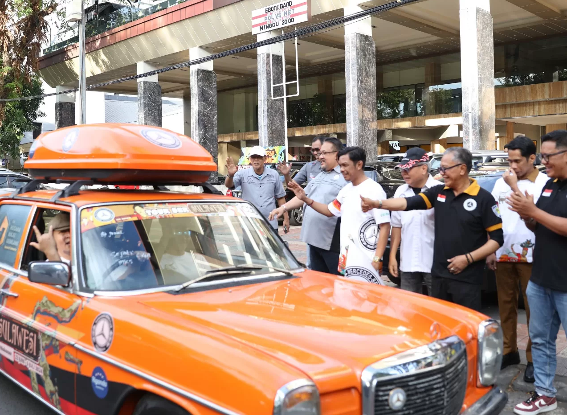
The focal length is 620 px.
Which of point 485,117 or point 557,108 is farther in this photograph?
point 557,108

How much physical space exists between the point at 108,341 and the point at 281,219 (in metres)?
13.1

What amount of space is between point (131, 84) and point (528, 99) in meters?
21.1

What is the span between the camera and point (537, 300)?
4105 millimetres

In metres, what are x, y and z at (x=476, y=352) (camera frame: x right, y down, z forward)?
(0.99, 0.75, 3.17)

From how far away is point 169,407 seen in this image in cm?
267

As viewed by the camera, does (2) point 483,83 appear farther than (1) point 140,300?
Yes

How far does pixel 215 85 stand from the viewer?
1059 inches

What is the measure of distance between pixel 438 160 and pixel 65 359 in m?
9.51

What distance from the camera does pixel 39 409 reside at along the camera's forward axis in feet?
14.0

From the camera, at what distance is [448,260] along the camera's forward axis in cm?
444

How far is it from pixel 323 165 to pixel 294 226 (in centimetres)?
1050

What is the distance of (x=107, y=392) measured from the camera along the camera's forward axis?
300 centimetres

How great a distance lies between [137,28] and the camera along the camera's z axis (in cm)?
2766

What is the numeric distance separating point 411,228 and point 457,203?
1.70ft

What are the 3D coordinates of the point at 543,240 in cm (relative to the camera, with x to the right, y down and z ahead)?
(167, 21, 399)

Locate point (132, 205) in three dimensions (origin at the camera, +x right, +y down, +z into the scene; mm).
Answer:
(-931, -11, 3790)

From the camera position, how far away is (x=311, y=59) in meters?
29.6

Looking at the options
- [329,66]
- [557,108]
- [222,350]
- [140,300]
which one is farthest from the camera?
[329,66]

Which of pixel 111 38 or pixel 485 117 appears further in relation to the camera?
pixel 111 38

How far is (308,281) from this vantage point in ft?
12.7

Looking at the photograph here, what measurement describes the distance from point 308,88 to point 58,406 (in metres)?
32.4

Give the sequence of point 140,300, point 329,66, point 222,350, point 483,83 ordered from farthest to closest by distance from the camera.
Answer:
1. point 329,66
2. point 483,83
3. point 140,300
4. point 222,350
